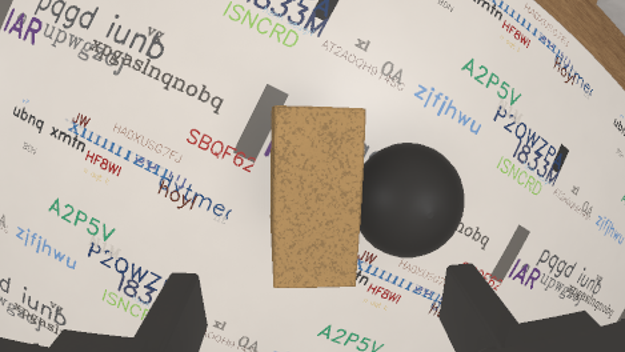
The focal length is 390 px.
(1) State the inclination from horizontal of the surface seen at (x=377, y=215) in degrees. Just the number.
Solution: 49
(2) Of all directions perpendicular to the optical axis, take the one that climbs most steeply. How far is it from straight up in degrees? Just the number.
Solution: 78
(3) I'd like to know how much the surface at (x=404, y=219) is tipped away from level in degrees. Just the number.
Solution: 23
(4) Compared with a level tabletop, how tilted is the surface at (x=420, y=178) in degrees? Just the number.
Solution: 35
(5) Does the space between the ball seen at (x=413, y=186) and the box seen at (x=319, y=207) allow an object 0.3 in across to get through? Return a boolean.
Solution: true
